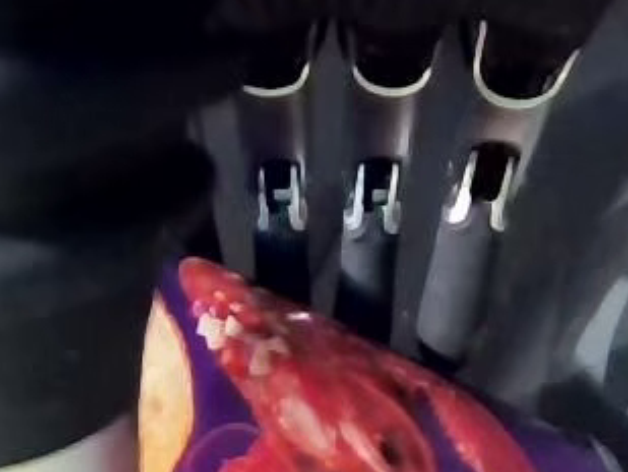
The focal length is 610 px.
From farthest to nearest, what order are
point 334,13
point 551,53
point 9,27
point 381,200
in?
point 381,200 → point 551,53 → point 334,13 → point 9,27

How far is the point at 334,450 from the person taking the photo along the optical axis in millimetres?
94

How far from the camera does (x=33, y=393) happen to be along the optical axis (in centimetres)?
5.7

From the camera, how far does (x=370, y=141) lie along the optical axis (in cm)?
12.3

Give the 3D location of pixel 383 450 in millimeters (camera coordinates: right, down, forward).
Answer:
(11, 34, 96)

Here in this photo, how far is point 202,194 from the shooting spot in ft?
0.204

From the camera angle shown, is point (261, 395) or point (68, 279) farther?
point (261, 395)

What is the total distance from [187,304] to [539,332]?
0.330 ft

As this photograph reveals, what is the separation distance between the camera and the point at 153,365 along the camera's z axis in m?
0.093

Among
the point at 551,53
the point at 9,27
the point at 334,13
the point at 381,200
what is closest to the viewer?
the point at 9,27

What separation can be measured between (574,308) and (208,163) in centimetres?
12.2

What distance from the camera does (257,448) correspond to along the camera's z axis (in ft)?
0.301

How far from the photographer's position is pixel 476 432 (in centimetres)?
10.3

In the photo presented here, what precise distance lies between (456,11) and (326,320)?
0.185 feet

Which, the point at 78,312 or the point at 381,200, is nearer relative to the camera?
the point at 78,312

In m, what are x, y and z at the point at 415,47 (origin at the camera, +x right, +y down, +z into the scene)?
(0.016, -0.030, 0.106)

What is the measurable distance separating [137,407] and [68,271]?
0.023 meters

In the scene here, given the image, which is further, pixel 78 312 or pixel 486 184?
pixel 486 184

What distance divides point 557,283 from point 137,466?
0.125 m

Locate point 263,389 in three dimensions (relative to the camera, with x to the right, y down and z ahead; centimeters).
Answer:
(-0.8, 2.4, 9.5)

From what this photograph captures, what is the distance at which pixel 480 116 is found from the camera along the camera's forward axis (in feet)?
0.350

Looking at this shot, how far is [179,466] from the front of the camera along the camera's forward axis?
0.291ft

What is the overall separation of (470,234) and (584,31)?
0.046 meters
